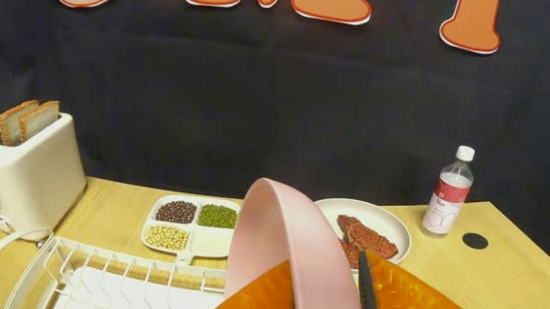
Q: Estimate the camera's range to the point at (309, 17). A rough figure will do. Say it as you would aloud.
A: Five hundred eight millimetres.
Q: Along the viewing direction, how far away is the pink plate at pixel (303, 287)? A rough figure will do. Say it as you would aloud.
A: One hundred one millimetres.
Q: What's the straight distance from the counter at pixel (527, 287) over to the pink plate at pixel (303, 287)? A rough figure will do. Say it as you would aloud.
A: Four hundred ninety-eight millimetres.
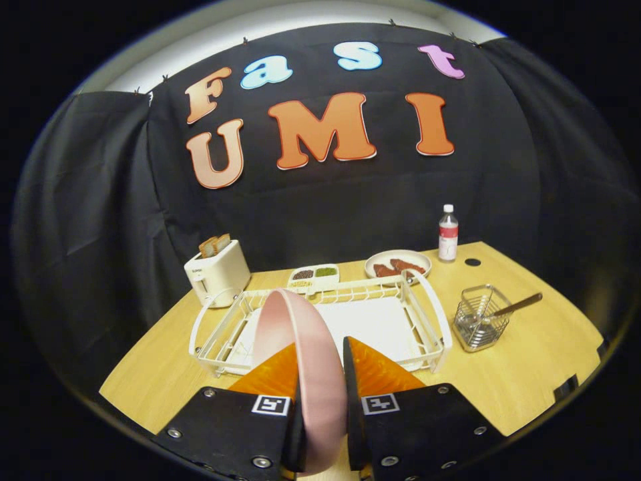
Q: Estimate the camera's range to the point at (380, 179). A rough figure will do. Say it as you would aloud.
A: Seven hundred millimetres.
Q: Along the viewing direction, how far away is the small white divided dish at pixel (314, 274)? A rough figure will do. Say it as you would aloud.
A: Six hundred seventy millimetres.
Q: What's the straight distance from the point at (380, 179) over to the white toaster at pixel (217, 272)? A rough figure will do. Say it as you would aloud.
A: Six hundred four millimetres.
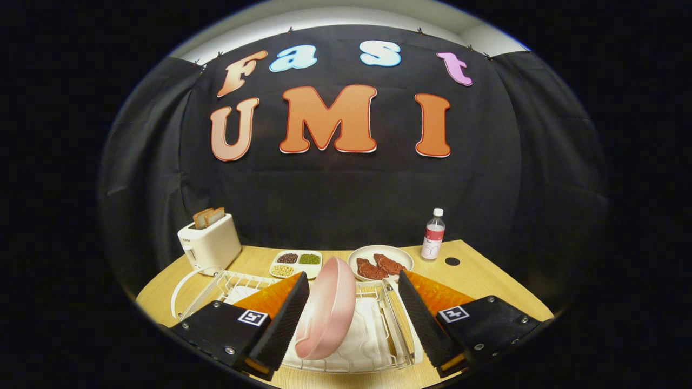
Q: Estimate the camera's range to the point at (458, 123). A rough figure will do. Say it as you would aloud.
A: Five hundred fifty-four millimetres.
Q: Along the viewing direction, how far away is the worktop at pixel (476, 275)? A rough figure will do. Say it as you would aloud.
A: Three hundred eighty millimetres.
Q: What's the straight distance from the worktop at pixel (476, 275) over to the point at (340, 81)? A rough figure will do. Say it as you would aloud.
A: Eight hundred seventy-three millimetres.
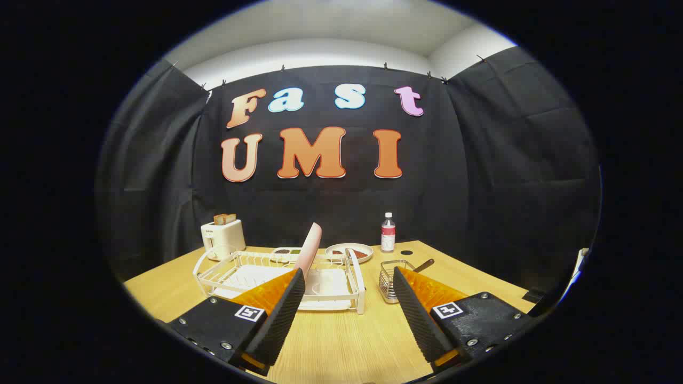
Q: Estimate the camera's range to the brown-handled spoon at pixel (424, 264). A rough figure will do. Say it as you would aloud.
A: Two hundred ninety-three millimetres.
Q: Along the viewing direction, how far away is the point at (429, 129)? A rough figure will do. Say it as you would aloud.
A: Eight hundred seventy-eight millimetres.
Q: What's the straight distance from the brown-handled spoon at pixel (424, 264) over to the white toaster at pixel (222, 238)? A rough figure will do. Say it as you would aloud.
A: Six hundred thirty-five millimetres.
